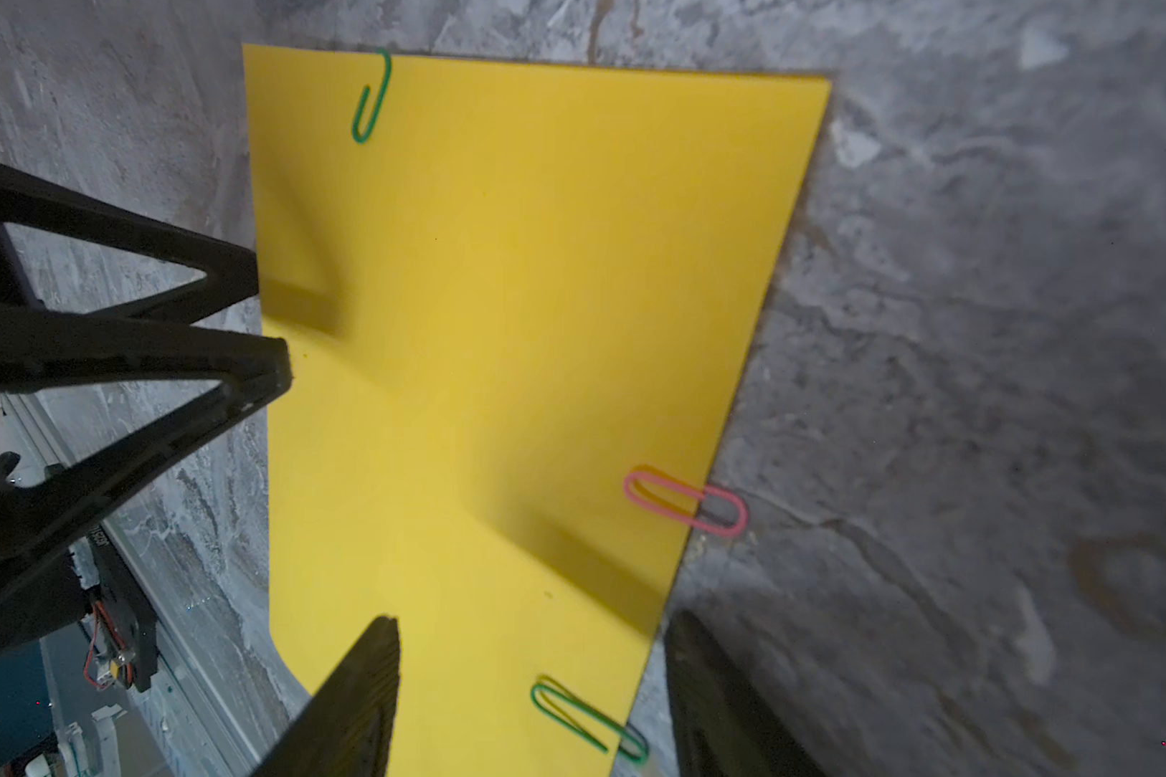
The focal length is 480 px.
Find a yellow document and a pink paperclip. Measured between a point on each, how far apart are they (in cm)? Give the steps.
Yellow document: at (518, 263), depth ≈ 10.2 cm
Pink paperclip: at (733, 529), depth ≈ 8.7 cm
Gap in the image plane ≈ 6.2 cm
Depth gap = 10.2 - 8.7 = 1.5 cm
Total distance = √(gap in the image plane² + depth gap²) = √(6.2² + 1.5²) = 6.4 cm
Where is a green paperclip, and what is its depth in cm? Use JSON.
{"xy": [547, 684], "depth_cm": 11.9}
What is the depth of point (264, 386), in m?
0.120
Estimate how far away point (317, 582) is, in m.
0.176
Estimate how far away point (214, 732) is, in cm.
28.1
